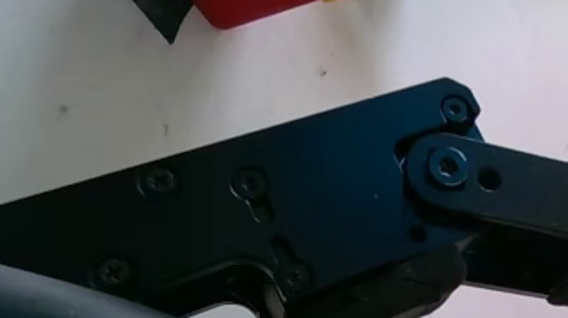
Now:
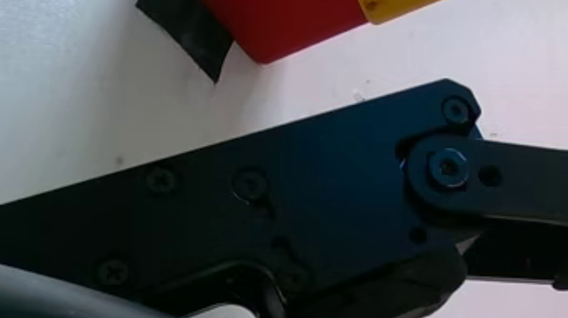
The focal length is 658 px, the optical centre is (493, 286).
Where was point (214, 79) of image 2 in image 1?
[169, 39]
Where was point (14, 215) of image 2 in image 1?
on the gripper
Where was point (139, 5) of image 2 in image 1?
out of view
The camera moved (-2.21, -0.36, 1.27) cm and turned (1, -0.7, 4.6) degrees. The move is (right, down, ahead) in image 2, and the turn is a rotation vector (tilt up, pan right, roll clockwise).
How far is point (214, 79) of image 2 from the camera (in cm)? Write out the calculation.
In image 1: (169, 39)
Lens distortion: small
With the camera's turn undone = (169, 39) rotated by (-1, 0.7, -4.6) degrees = (163, 80)
Parallax in x = 163 - 214 = -51 px
Pixels from centre = 163 - 493 = -330 px
Depth = (focal length * move right - pixels from centre * move ahead) / parallax = (658 * (-2.21) - (-330) * 1.27) / (-51) = (-1454.18 - (-419.1)) / (-51) = -1035.08 / (-51) = 20.3 cm
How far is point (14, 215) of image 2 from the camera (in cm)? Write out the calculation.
In image 1: it moves with the camera, so can't triangulate
Estimated depth: about 7.0 cm
